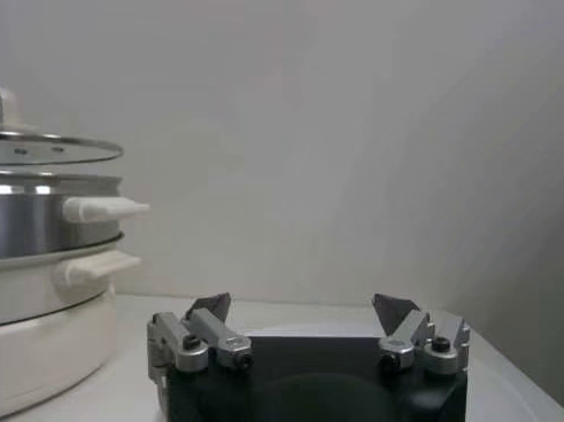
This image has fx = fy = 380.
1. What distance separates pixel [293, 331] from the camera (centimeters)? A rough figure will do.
Approximately 56 centimeters.
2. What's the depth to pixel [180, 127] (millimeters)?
Approximately 710 millimeters.
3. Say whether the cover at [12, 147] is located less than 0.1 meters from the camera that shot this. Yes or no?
No.
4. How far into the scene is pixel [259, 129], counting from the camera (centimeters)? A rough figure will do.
Approximately 70 centimeters.
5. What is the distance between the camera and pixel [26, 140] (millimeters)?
Approximately 342 millimeters.
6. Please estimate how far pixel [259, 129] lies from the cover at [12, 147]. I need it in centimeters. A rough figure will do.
Approximately 42 centimeters.
